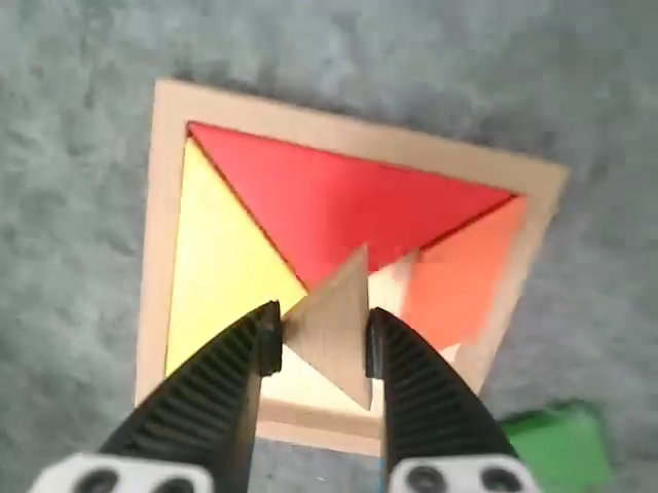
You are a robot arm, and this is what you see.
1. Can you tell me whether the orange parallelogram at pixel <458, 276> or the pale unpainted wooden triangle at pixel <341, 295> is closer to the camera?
The pale unpainted wooden triangle is nearer the lens.
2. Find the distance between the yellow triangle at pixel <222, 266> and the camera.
152 mm, roughly.
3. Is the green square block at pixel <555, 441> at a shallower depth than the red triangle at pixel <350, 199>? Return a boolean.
False
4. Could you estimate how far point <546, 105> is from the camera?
About 138 mm from the camera.
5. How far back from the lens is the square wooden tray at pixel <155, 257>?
Estimated at 152 mm.
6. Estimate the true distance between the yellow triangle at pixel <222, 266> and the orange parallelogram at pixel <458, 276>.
Approximately 76 mm.
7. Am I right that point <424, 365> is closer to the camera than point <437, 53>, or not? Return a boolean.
True
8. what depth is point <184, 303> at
Looks like 159 mm.
